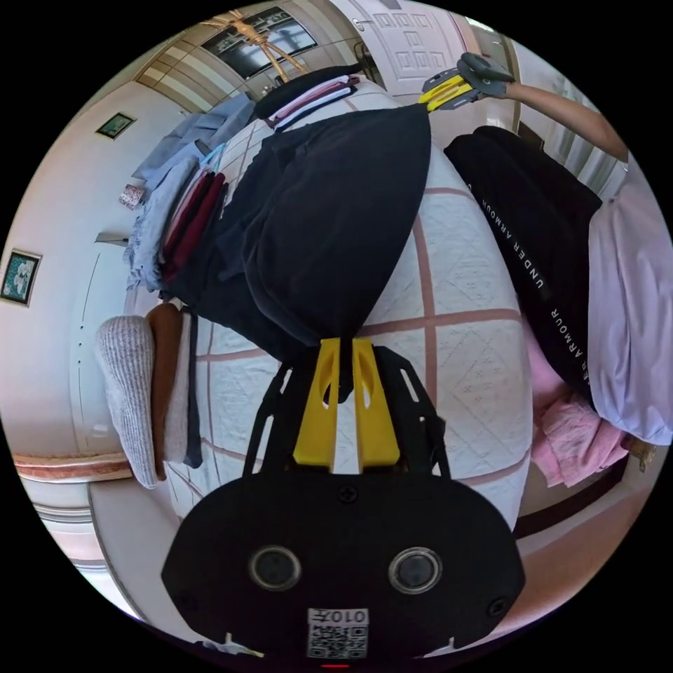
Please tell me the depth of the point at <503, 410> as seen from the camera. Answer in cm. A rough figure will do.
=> 16
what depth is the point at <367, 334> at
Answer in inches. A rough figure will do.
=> 9
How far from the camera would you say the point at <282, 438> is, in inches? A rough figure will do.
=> 3
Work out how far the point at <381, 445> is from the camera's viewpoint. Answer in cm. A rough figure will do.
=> 7
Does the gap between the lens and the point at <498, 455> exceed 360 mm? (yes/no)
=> No
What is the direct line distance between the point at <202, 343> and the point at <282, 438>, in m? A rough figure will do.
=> 0.41
